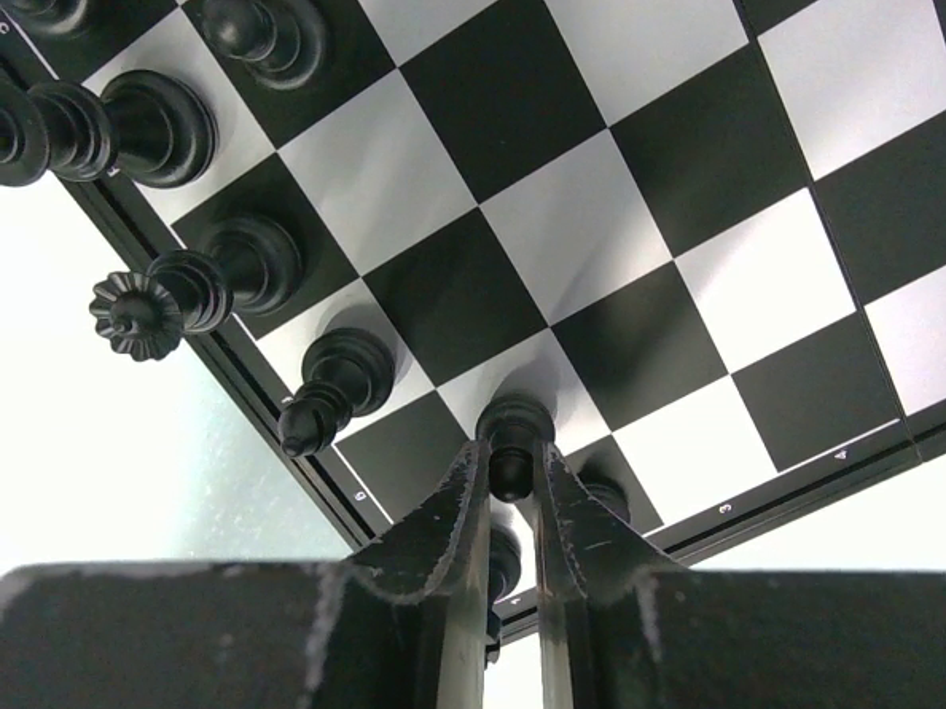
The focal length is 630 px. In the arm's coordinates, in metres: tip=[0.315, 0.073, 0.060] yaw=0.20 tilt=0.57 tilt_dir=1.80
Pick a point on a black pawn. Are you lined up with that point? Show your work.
Black pawn: pixel (515, 430)
Spot straight below the gripper: (512, 437)
Gap right in the image ~ 0.001 m
Gap up in the image ~ 0.000 m
Image right, in the arm's axes = (cos(yaw), sin(yaw)) = (cos(0.20), sin(0.20)) = (0.980, 0.199)
Image up, in the arm's axes = (-sin(yaw), cos(yaw)) = (-0.199, 0.980)
Move = gap right * image right + gap up * image up = 0.001 * (0.980, 0.199) + 0.000 * (-0.199, 0.980) = (0.001, 0.000) m
Goal = tip + move = (0.315, 0.073) + (0.001, 0.000) = (0.316, 0.073) m
Length of the move = sqrt(0.001**2 + 0.000**2) = 0.001 m
Lined up (within 0.02 m)? 0.001 < 0.02, so yes
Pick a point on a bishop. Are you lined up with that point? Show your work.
Bishop: pixel (338, 384)
Spot straight below the gripper: (512, 437)
Gap right in the image ~ -0.042 m
Gap up in the image ~ 0.016 m
Image right, in the arm's axes = (cos(yaw), sin(yaw)) = (cos(0.20), sin(0.20)) = (0.980, 0.199)
Image up, in the arm's axes = (-sin(yaw), cos(yaw)) = (-0.199, 0.980)
Move = gap right * image right + gap up * image up = -0.042 * (0.980, 0.199) + 0.016 * (-0.199, 0.980) = (-0.044, 0.007) m
Goal = tip + move = (0.315, 0.073) + (-0.044, 0.007) = (0.271, 0.080) m
Length of the move = sqrt((-0.044)**2 + 0.007**2) = 0.045 m
Lined up (within 0.02 m)? 0.045 >= 0.02, so no
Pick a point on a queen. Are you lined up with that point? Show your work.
Queen: pixel (168, 297)
Spot straight below the gripper: (512, 437)
Gap right in the image ~ -0.060 m
Gap up in the image ~ 0.043 m
Image right, in the arm's axes = (cos(yaw), sin(yaw)) = (cos(0.20), sin(0.20)) = (0.980, 0.199)
Image up, in the arm's axes = (-sin(yaw), cos(yaw)) = (-0.199, 0.980)
Move = gap right * image right + gap up * image up = -0.060 * (0.980, 0.199) + 0.043 * (-0.199, 0.980) = (-0.067, 0.030) m
Goal = tip + move = (0.315, 0.073) + (-0.067, 0.030) = (0.248, 0.103) m
Length of the move = sqrt((-0.067)**2 + 0.030**2) = 0.073 m
Lined up (within 0.02 m)? 0.073 >= 0.02, so no
